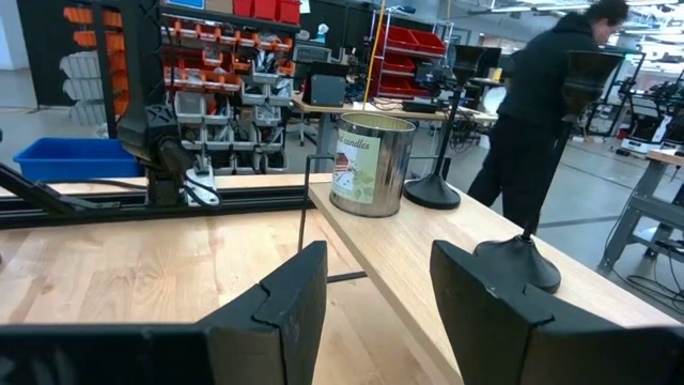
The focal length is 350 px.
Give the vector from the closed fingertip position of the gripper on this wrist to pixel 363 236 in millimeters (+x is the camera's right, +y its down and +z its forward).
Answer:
(5, 19, 201)

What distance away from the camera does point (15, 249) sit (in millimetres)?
458

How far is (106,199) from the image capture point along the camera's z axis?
0.57m

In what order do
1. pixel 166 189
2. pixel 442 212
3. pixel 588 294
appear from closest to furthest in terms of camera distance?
pixel 588 294 < pixel 442 212 < pixel 166 189

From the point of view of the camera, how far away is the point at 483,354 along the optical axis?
0.07 metres

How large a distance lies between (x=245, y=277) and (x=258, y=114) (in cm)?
190.9

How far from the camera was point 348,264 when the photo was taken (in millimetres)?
527

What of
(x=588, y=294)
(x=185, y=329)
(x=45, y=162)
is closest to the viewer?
(x=185, y=329)

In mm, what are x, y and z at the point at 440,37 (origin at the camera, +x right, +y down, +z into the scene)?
(1463, -2422, 5313)

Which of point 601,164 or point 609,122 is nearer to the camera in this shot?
point 601,164

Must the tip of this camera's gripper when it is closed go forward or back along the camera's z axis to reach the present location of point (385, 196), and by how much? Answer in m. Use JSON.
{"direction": "forward", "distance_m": 0.229}

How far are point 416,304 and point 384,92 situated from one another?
15.918 ft

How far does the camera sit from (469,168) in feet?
12.82

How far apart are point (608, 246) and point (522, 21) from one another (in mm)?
4202

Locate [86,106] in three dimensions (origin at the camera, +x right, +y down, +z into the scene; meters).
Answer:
(-1.819, -0.616, 2.387)

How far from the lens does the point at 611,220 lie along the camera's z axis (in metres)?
3.10

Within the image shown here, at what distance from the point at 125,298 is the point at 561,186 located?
4.34m

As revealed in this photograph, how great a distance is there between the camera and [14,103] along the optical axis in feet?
12.30

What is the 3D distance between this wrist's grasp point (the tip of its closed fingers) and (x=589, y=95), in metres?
0.21

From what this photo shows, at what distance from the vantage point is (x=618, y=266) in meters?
2.35

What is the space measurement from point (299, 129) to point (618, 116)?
193.73 inches

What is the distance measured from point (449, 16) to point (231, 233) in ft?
18.18

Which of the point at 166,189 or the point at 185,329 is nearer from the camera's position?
the point at 185,329

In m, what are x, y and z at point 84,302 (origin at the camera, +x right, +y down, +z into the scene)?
(-0.298, 0.122, 0.390)

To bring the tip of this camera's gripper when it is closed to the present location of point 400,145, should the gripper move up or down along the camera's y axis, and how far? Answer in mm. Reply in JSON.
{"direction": "up", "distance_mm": 64}

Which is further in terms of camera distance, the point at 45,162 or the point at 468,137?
the point at 468,137

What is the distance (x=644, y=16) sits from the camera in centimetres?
472.9
